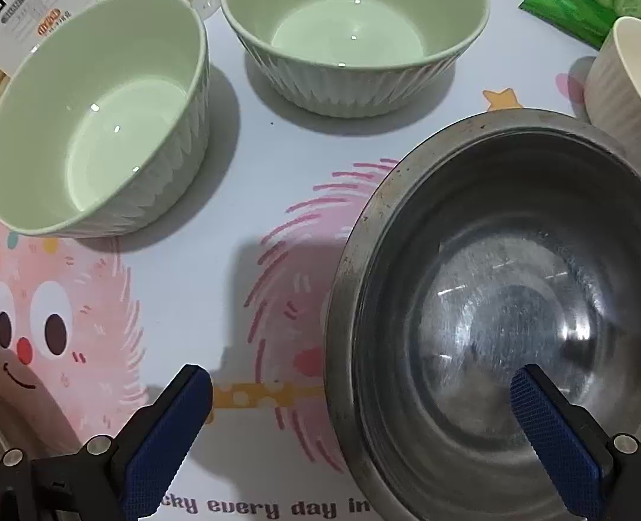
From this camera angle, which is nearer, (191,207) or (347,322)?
(347,322)

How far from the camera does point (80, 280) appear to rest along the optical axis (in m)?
0.160

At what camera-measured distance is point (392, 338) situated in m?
0.134

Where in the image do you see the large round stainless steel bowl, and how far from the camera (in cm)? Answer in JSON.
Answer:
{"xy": [513, 333], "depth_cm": 15.5}

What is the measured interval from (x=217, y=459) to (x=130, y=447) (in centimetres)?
9.7

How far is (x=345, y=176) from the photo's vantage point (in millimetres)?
166

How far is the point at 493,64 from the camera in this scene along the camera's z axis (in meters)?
0.177

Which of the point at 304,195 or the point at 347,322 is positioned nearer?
the point at 347,322

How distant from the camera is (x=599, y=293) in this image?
0.497 ft

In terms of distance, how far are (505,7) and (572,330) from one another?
221 mm

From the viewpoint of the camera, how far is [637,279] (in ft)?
0.430

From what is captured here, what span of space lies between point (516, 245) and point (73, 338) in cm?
23.2

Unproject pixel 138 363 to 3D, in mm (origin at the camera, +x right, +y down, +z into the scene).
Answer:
(-89, 49, 154)

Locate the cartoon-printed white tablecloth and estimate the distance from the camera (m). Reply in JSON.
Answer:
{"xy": [255, 216], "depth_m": 0.164}

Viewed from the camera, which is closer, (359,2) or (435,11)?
(435,11)

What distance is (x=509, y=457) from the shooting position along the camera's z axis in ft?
0.467

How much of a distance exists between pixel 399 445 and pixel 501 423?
0.220 feet

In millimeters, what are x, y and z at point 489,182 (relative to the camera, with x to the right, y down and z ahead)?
(68, -32, 134)

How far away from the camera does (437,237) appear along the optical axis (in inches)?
5.62
